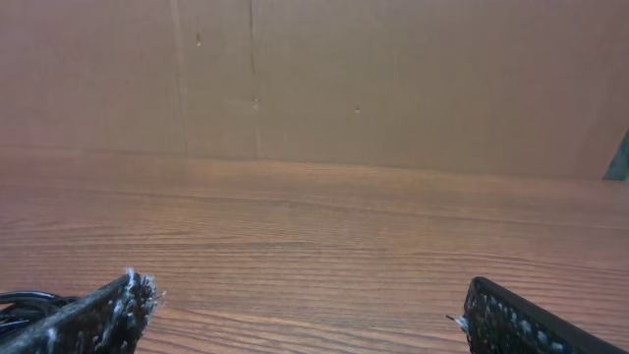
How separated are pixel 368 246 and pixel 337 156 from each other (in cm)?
26.3

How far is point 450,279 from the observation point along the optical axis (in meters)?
0.344

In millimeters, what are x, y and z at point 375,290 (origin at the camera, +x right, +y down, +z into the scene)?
(67, 119, 331)

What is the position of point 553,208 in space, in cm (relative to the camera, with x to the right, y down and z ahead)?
(36.3, 5.0, 47.5)

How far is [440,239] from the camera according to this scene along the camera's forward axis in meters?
0.407

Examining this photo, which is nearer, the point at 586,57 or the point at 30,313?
the point at 30,313

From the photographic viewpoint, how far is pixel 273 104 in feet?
1.960

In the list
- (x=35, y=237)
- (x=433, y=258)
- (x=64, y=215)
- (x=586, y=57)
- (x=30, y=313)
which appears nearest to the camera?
(x=30, y=313)

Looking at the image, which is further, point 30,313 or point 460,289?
point 460,289

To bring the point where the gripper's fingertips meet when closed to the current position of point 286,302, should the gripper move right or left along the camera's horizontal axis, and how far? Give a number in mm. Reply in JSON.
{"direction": "left", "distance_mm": 25}

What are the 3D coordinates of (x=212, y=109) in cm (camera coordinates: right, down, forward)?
(-19.1, -12.7, 61.5)

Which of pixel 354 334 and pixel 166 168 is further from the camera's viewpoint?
pixel 166 168

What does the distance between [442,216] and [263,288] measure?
0.273 m

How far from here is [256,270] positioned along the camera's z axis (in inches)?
14.02

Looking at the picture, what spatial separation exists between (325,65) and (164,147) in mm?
372

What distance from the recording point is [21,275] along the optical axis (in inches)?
13.62

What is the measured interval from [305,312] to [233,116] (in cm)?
42.1

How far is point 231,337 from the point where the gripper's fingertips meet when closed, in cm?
22.7

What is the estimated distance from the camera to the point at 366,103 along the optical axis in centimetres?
57.7

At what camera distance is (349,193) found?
20.36 inches

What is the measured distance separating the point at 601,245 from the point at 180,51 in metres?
0.700

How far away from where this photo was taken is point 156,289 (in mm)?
330

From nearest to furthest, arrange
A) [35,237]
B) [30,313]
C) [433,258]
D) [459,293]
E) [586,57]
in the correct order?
1. [30,313]
2. [459,293]
3. [433,258]
4. [35,237]
5. [586,57]

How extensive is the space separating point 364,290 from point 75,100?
2.203 ft

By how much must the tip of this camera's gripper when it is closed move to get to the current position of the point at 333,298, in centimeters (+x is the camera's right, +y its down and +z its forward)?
(2.2, 8.9, 22.7)

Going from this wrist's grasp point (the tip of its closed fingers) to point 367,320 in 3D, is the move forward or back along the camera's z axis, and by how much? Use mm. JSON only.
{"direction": "forward", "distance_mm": 203}

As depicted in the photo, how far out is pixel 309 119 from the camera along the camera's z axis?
601mm
